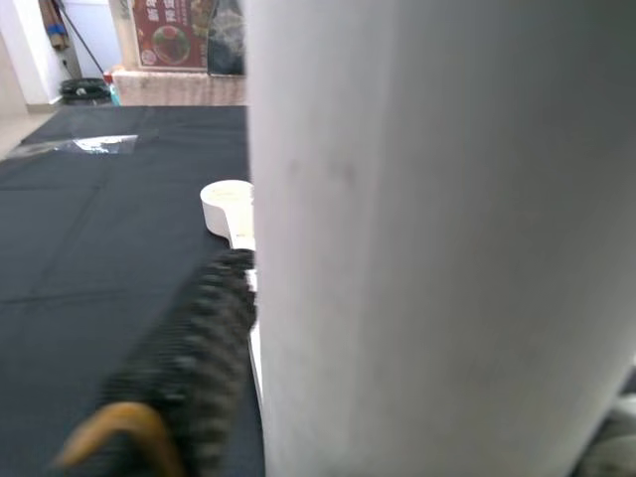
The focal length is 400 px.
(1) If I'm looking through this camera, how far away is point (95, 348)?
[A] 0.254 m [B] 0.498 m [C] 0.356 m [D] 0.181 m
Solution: A
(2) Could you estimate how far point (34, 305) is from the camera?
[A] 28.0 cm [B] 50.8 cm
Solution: A
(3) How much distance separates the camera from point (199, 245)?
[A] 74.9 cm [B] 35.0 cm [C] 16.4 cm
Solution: B
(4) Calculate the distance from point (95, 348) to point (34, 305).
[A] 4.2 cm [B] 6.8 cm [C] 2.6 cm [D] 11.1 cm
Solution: B
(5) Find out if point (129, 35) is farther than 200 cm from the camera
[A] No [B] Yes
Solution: A
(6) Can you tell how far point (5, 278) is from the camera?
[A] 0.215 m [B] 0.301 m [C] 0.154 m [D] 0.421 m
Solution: B
